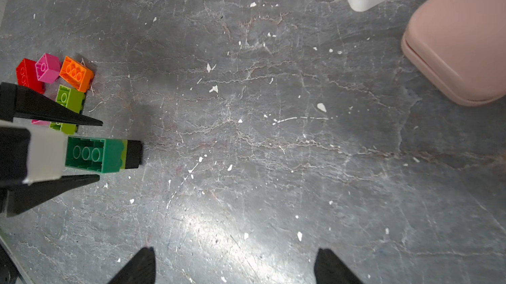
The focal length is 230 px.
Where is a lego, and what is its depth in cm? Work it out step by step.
Position in the image: (47, 65)
Opposite edges: (43, 82), (51, 55)
Size in the image = √((51 − 43)² + (82 − 55)²) = 28 px
True size ≈ 4.3 cm
Distance from the camera = focal length × true size / size in the image = 230 × 4.3 / 28 = 35.3 cm
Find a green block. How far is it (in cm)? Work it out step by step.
Position in the image: (94, 155)
Opposite edges: (94, 171), (96, 138)
Size in the image = √((96 − 94)² + (171 − 138)²) = 33 px
True size ≈ 3.3 cm
Distance from the camera = focal length × true size / size in the image = 230 × 3.3 / 33 = 23.0 cm
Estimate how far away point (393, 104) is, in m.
0.17
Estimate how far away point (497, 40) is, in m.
0.13
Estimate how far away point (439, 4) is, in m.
0.14
